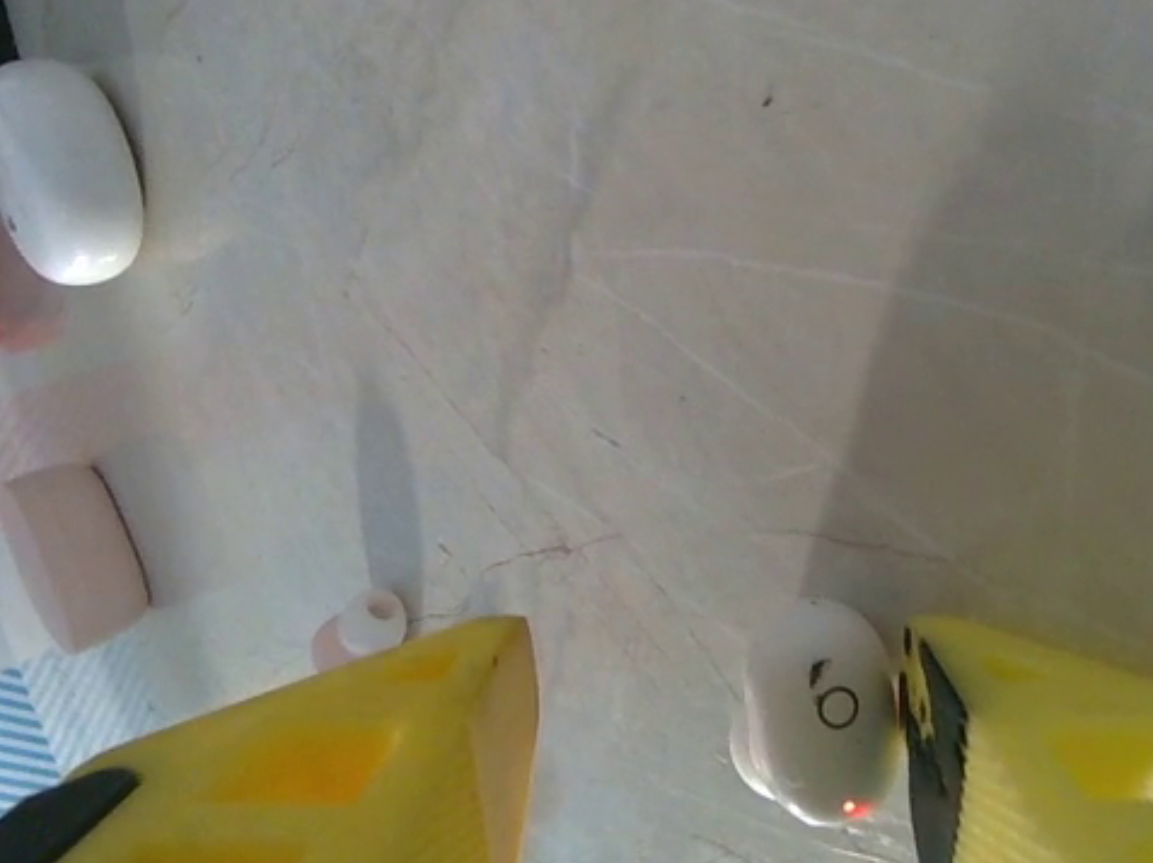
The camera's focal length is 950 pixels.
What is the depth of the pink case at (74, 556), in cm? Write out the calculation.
Real span ~ 5.6 cm
Endpoints: (35, 473), (111, 635)
Span in the image = sqrt((111 - 35)**2 + (635 - 473)**2) = 179 px
Depth = focal length * real span / span in the image = 950 * 5.6 / 179 = 29.7 cm
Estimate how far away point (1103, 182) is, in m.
0.07
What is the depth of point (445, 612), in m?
0.17
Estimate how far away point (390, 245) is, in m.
0.14
